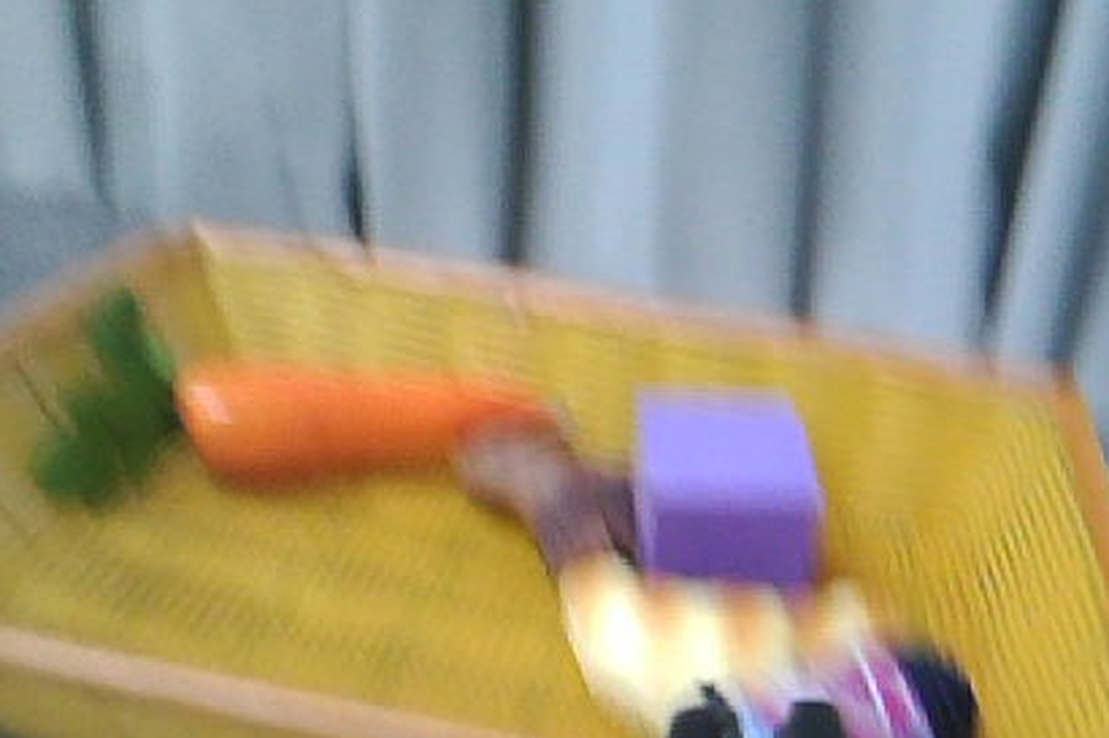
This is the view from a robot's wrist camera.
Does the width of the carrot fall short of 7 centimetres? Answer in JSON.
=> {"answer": true}
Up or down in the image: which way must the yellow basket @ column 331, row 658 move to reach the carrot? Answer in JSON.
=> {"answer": "up"}
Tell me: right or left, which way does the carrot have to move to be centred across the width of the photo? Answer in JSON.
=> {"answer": "right"}
